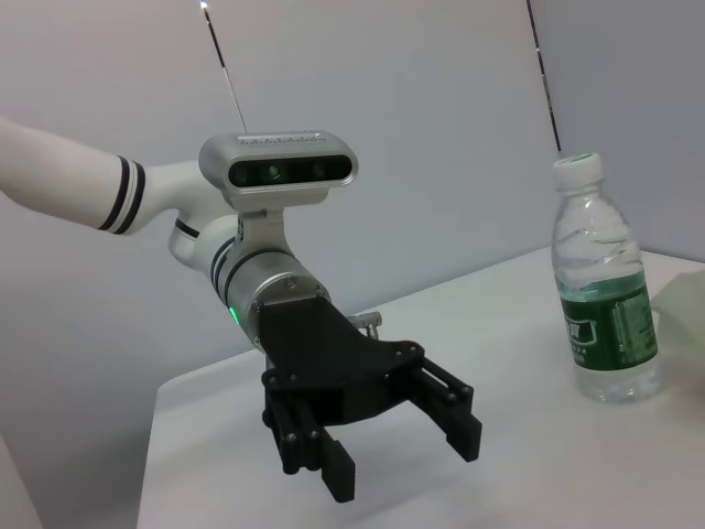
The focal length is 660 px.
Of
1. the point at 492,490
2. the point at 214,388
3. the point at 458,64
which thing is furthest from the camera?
the point at 458,64

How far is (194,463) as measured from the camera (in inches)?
22.93

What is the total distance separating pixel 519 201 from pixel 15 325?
65.0cm

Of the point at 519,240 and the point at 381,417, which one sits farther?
the point at 519,240

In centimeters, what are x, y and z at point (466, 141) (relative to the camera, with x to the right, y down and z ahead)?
(14.0, -16.4, 88.0)

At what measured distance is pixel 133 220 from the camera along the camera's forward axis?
1.615 ft

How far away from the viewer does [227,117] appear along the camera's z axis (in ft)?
2.620

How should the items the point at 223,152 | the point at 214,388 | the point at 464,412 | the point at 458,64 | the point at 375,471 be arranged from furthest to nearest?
the point at 458,64, the point at 214,388, the point at 375,471, the point at 223,152, the point at 464,412

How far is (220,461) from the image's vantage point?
1.879 feet

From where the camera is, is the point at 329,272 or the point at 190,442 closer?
the point at 190,442

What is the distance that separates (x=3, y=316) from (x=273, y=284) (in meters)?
0.525

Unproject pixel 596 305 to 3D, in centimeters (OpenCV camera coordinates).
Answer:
(16.4, 2.8, 46.4)

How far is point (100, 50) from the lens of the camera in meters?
0.752

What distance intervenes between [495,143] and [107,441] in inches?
24.53

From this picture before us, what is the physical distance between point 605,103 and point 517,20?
174 millimetres

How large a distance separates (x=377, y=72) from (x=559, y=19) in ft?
0.750

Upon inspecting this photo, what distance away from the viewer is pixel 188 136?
0.791 meters

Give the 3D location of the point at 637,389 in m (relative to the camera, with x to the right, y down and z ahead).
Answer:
(0.196, 0.088, 0.476)

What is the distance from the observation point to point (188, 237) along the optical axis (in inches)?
20.46

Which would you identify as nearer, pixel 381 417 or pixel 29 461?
pixel 381 417

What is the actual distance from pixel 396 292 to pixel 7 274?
46.8 centimetres

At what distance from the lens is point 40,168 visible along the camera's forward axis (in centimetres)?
44.8

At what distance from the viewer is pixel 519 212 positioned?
91.6cm
